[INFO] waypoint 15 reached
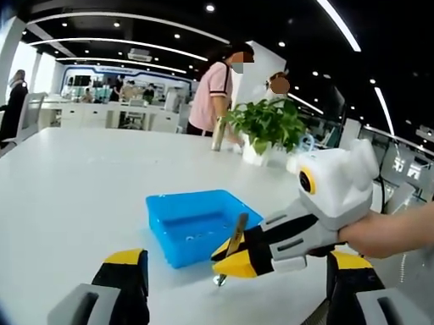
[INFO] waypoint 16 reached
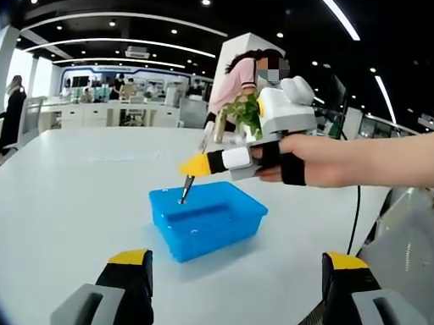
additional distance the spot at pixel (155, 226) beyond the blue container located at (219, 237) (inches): 1.5
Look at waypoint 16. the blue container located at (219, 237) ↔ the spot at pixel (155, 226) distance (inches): 4.5
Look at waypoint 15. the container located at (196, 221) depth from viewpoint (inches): 12.8
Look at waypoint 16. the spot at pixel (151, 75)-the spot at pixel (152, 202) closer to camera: spot at pixel (152, 202)
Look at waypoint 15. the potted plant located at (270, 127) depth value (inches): 28.1
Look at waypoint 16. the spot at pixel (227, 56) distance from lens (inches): 118.2
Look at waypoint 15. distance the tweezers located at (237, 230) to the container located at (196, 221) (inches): 6.8
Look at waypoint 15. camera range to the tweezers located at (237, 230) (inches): 6.6
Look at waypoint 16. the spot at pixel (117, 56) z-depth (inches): 159.6
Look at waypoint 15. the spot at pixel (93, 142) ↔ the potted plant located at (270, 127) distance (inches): 30.0
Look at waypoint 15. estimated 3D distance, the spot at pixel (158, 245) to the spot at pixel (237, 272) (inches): 5.7
